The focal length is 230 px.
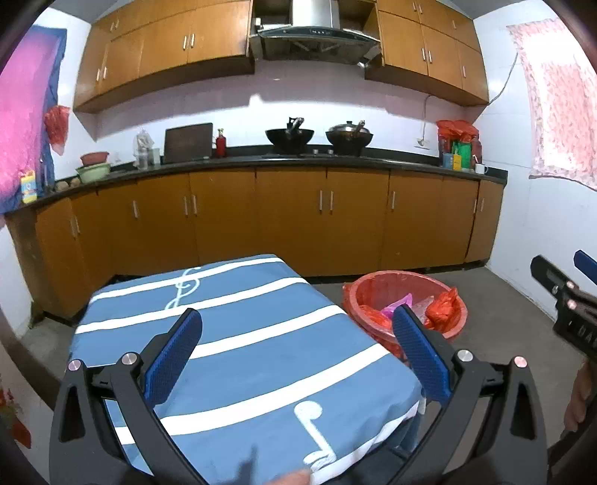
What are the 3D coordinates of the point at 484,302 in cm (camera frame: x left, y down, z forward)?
(-124.5, 40.1, 112.4)

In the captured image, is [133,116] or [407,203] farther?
[133,116]

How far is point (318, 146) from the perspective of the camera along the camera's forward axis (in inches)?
65.71

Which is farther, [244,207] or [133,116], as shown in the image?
[133,116]

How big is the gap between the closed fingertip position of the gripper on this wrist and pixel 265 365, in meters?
0.237

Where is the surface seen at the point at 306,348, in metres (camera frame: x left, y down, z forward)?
(-0.013, 0.171, 0.345)

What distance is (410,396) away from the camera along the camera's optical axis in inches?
9.50

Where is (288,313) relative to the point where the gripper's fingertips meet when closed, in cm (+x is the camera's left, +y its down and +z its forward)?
(1.8, 10.2, 30.2)

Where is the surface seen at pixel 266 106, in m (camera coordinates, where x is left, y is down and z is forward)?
(0.239, -1.037, 1.533)

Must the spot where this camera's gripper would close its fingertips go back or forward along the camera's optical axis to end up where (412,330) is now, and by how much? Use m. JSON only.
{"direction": "back", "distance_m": 0.042}

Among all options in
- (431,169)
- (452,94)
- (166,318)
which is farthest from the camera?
(452,94)

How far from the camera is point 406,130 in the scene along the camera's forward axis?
1649mm

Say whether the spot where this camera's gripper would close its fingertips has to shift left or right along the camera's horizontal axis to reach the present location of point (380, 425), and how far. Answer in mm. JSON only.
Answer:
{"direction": "right", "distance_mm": 104}

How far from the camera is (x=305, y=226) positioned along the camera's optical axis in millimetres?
1303

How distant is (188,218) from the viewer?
1.224 meters

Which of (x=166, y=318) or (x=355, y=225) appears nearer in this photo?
(x=166, y=318)

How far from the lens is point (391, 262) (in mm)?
1442

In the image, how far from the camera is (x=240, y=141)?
161.1cm

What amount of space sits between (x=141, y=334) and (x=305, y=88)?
1831 mm

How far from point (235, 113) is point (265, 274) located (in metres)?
1.496

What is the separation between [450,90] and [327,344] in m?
2.116

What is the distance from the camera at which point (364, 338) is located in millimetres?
361

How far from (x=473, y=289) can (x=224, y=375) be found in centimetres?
169.6

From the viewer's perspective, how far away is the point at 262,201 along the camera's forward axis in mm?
1232

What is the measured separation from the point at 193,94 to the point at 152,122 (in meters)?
0.433

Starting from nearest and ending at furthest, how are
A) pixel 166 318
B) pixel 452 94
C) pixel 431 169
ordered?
pixel 166 318 → pixel 431 169 → pixel 452 94

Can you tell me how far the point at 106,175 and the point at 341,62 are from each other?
2106 millimetres
